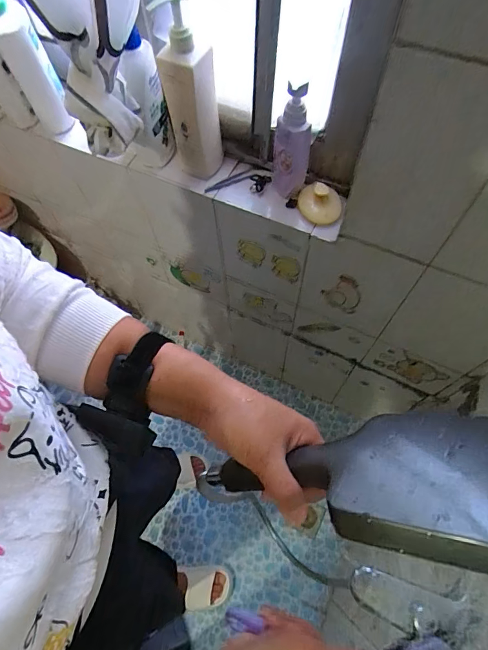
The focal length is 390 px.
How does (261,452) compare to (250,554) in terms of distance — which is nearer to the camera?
(261,452)

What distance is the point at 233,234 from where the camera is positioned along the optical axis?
0.831 meters

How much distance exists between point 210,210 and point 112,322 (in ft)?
1.630

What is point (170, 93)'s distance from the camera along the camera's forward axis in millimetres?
637

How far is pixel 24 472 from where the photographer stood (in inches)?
8.06

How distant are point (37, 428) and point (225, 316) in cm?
100.7

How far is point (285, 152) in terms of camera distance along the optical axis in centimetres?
68.5

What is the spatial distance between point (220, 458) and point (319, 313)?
73.2 centimetres

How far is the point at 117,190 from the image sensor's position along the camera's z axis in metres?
0.904

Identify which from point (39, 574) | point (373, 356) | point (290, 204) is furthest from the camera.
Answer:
point (373, 356)

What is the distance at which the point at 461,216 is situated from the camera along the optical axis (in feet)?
1.794

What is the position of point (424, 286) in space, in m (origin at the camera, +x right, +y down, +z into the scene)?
(0.322, -0.069, 0.694)

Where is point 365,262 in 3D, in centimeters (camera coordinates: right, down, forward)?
(22.2, -11.5, 71.4)

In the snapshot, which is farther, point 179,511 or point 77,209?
point 179,511

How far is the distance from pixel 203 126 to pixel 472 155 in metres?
0.483

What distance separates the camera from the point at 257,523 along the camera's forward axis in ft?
4.092

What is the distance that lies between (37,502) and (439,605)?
0.422 metres

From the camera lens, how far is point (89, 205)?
1.039 metres

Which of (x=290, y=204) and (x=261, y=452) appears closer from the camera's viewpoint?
(x=261, y=452)

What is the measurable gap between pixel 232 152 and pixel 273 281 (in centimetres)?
29.5

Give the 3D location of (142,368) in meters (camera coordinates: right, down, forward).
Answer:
(-0.088, 0.038, 0.339)

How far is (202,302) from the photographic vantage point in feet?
3.952

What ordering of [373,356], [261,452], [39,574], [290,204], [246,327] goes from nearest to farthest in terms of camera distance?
1. [39,574]
2. [261,452]
3. [290,204]
4. [373,356]
5. [246,327]
